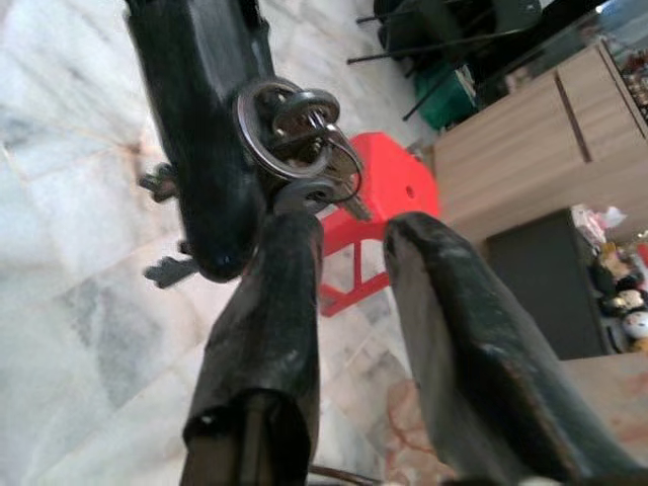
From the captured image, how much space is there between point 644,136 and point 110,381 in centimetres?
165.4

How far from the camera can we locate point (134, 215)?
3.005ft

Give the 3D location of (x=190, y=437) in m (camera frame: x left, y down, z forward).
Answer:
(0.026, 0.038, 0.076)

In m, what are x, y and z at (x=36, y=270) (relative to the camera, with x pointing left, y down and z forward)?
(0.547, 0.062, 0.752)

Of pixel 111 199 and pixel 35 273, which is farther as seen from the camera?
pixel 111 199

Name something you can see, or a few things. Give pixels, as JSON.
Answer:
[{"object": "ring", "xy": [299, 141]}]

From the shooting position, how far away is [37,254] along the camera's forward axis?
0.763 metres

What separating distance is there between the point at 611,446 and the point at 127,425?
878 millimetres

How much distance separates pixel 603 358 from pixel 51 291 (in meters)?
1.008

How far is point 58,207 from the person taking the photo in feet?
2.681

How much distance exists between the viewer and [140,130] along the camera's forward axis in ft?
3.341

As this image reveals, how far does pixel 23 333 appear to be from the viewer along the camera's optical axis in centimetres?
70.4

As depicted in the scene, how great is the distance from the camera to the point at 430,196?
1029mm

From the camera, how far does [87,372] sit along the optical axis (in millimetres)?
747

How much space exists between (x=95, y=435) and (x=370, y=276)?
948 mm

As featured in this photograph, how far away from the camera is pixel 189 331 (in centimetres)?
91.0

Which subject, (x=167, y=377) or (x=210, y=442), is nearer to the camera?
(x=210, y=442)

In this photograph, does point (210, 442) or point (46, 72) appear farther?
point (46, 72)
